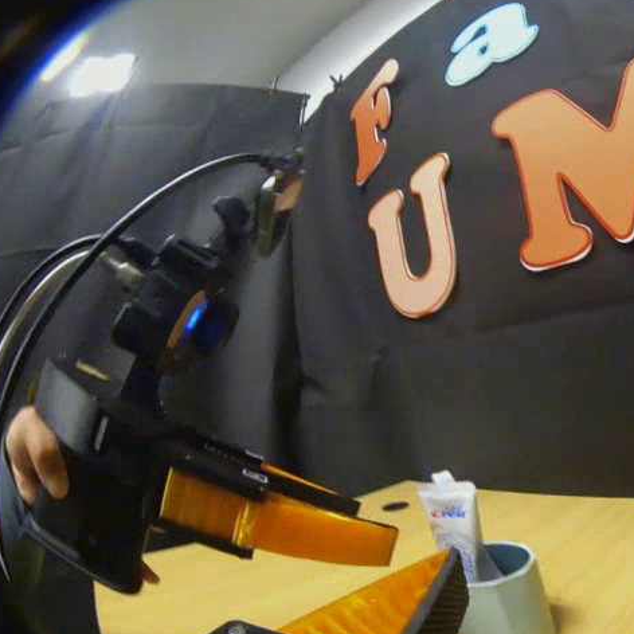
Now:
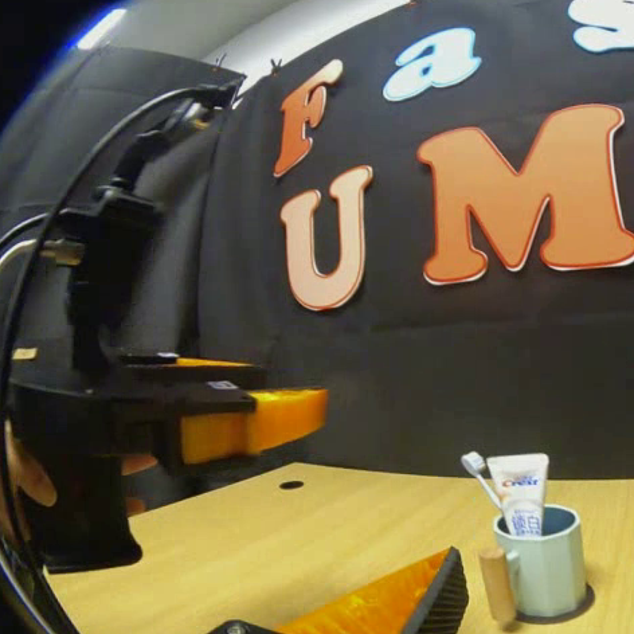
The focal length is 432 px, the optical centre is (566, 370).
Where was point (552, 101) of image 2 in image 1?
[627, 49]
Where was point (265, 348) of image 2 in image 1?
[370, 364]
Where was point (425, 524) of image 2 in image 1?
[543, 546]
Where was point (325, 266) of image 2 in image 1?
[418, 268]
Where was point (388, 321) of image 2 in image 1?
[492, 319]
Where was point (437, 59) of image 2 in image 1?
[492, 37]
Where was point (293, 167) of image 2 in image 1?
[372, 172]
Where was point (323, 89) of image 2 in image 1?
[385, 90]
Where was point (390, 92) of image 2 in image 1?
[452, 77]
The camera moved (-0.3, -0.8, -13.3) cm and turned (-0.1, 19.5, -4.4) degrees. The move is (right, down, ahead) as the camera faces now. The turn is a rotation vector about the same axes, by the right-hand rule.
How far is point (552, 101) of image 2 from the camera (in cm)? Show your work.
Match in image 1: (627, 49)
Lens distortion: too large to triangulate
Estimated depth ≈ 57.3 cm
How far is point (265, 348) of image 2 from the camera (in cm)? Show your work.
Match in image 1: (370, 364)
Lens distortion: too large to triangulate
Estimated depth ≈ 82.6 cm
